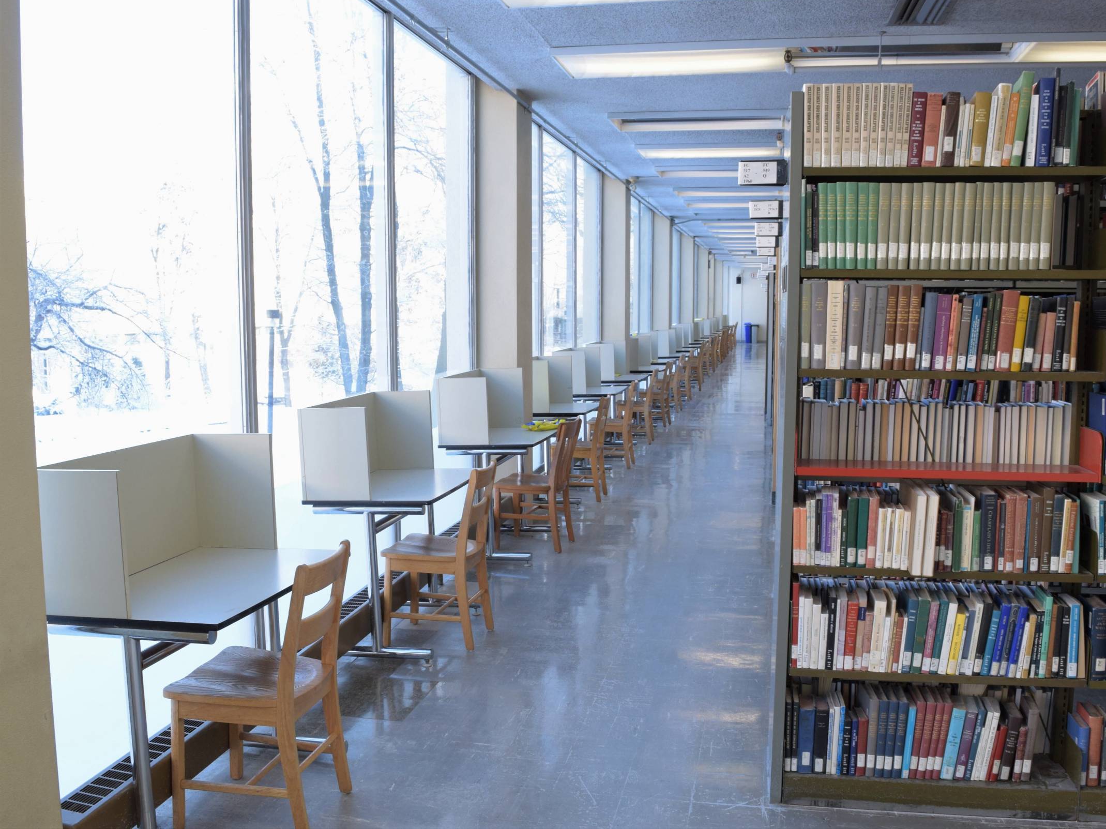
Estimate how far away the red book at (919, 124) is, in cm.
275.4
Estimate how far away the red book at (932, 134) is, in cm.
275.6
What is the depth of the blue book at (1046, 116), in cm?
270.9
